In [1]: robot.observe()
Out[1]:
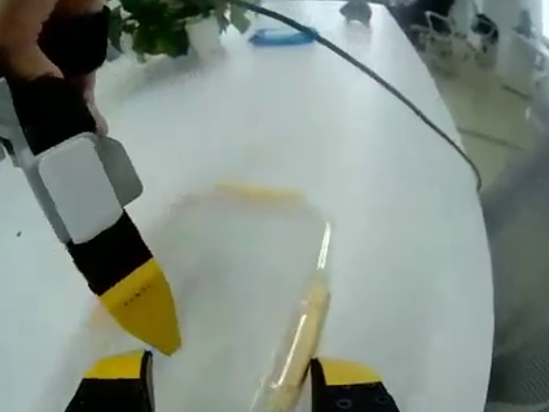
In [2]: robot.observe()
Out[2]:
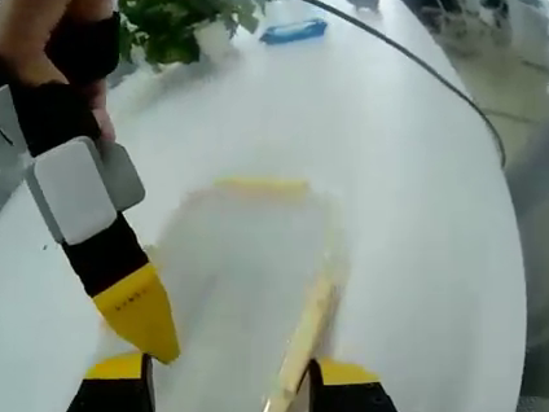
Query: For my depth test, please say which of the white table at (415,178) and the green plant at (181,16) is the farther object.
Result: The green plant
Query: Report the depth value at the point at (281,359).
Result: 16.1 cm
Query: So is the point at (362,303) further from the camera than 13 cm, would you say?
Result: Yes
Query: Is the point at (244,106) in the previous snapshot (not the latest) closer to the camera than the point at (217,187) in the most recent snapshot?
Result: No
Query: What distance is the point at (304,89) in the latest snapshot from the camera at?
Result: 39.6 cm
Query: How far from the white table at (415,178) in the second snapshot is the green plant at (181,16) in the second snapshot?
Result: 55.5 cm
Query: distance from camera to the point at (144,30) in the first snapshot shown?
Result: 48.7 cm
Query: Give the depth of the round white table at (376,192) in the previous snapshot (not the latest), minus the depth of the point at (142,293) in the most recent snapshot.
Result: 17.4 cm
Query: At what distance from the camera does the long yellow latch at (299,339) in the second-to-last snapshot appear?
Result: 17.4 cm
